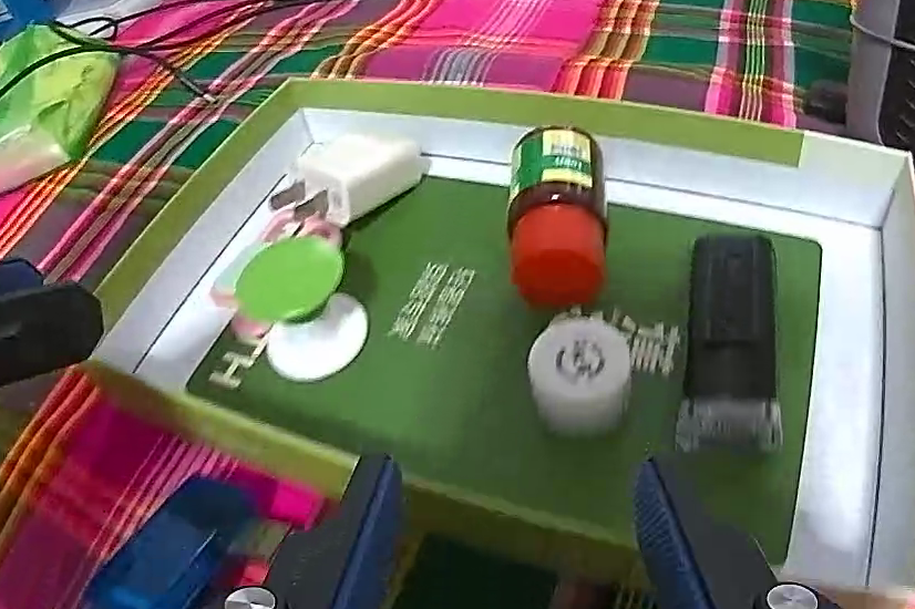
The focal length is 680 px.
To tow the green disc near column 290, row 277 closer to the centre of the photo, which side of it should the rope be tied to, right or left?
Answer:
right
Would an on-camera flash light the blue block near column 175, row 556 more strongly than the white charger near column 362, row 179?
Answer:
yes
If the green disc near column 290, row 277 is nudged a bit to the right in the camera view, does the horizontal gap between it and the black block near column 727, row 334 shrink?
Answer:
yes
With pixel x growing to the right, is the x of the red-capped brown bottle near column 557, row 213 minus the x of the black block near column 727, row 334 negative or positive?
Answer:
negative
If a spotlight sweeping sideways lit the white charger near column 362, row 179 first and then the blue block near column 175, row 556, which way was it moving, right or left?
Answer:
left
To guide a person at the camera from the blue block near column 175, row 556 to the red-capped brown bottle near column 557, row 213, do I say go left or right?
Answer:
right
